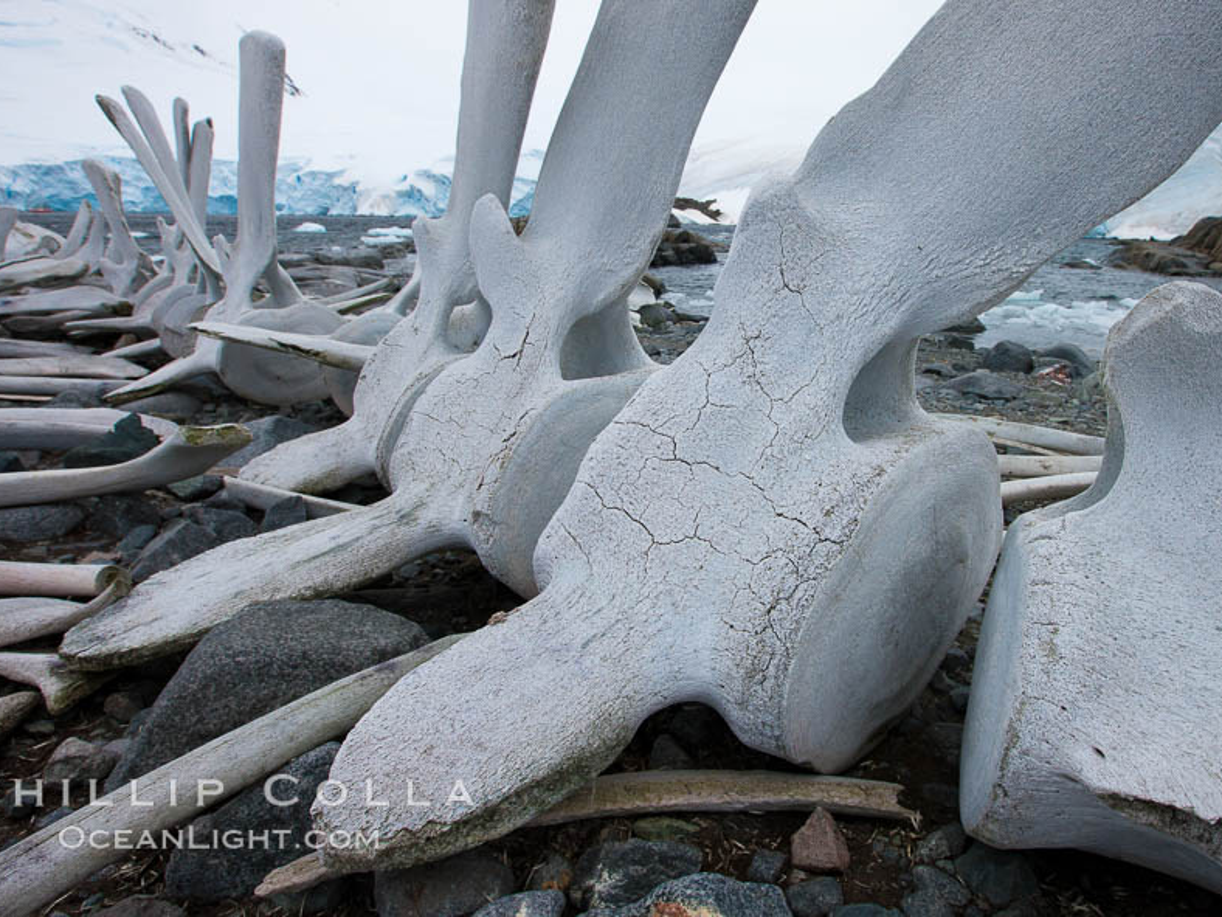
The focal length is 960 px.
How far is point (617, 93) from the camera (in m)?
1.266
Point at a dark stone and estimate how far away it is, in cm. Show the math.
Pixel: (262, 672)
Edge pixels: (109, 782), (390, 613)
Size in pixels = √((390 - 109)² + (782 - 613)²) = 328 px
Actual size ≈ 33.4 cm
Depth = focal length · actual size / size in pixels = 960 · 33.4 / 328 = 97.8 cm
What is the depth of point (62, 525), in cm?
147.6
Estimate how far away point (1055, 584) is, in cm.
80.0
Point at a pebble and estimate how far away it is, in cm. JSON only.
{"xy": [30, 522], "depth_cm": 145.8}
